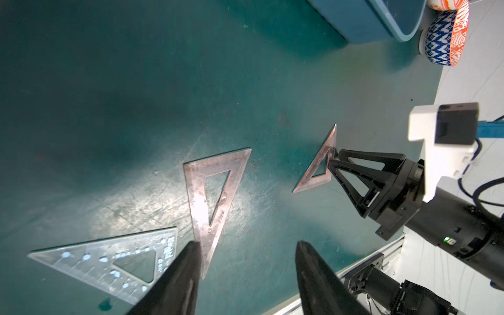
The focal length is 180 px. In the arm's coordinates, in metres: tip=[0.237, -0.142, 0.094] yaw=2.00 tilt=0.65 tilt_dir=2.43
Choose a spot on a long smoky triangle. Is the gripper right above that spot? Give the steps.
Long smoky triangle: at (198, 197)
Where the gripper would land: (198, 195)
Gap right in the picture ≈ -0.001 m
Gap up in the picture ≈ -0.002 m
Picture right, in the arm's axes = (cos(yaw), sin(yaw)) = (cos(2.00), sin(2.00)) = (-0.416, 0.909)
Picture up, in the arm's axes = (-sin(yaw), cos(yaw)) = (-0.909, -0.416)
Move = gap right × picture right + gap up × picture up = -0.001 × (-0.416, 0.909) + (-0.002) × (-0.909, -0.416) = (0.002, 0.000) m
Target = tip + move = (0.237, -0.142) + (0.002, 0.000) = (0.239, -0.142) m
Distance to move = √(0.002² + 0.000²) = 0.002 m
Lined up (within 0.02 m)? 0.002 < 0.02, so yes
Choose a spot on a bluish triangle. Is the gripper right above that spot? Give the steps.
Bluish triangle: at (82, 259)
Where the gripper would land: (198, 195)
Gap right in the picture ≈ -0.085 m
Gap up in the picture ≈ -0.024 m
Picture right, in the arm's axes = (cos(yaw), sin(yaw)) = (cos(2.00), sin(2.00)) = (-0.416, 0.909)
Picture up, in the arm's axes = (-sin(yaw), cos(yaw)) = (-0.909, -0.416)
Move = gap right × picture right + gap up × picture up = -0.085 × (-0.416, 0.909) + (-0.024) × (-0.909, -0.416) = (0.057, -0.067) m
Target = tip + move = (0.237, -0.142) + (0.057, -0.067) = (0.294, -0.209) m
Distance to move = √(0.057² + (-0.067)²) = 0.088 m
Lined up (within 0.02 m)? 0.088 ≥ 0.02, so no
